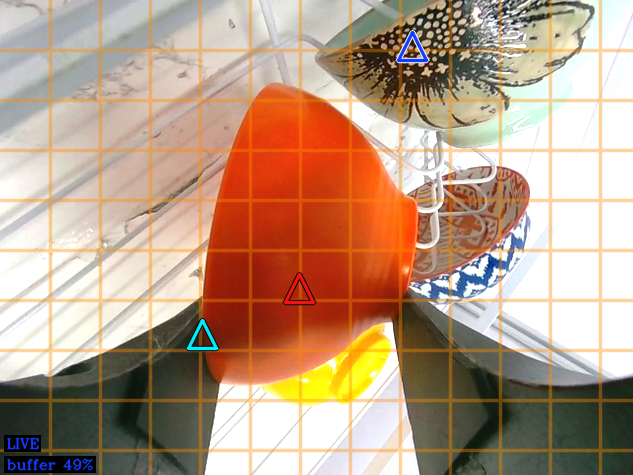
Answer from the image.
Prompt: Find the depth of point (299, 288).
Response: 102 mm

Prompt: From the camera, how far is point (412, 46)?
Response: 113 mm

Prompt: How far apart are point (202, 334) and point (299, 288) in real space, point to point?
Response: 30 mm

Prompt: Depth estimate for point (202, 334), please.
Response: 106 mm

